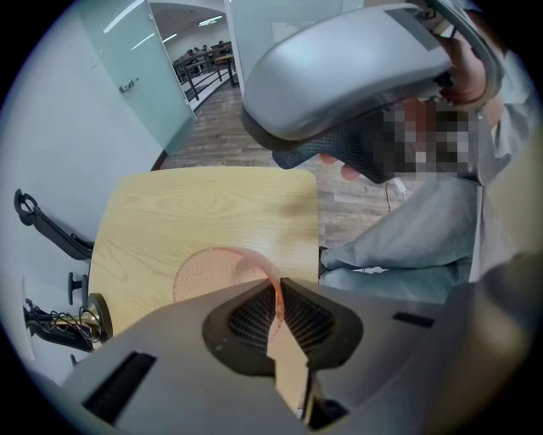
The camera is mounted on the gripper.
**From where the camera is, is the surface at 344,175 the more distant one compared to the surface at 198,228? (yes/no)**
No

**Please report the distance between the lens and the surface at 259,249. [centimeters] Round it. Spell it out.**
Eighteen centimetres

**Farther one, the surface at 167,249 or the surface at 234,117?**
The surface at 234,117

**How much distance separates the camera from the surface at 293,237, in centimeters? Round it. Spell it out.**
Eighteen centimetres

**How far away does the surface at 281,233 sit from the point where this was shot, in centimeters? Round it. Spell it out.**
Nineteen centimetres

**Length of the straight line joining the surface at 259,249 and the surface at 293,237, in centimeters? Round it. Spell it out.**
Five centimetres

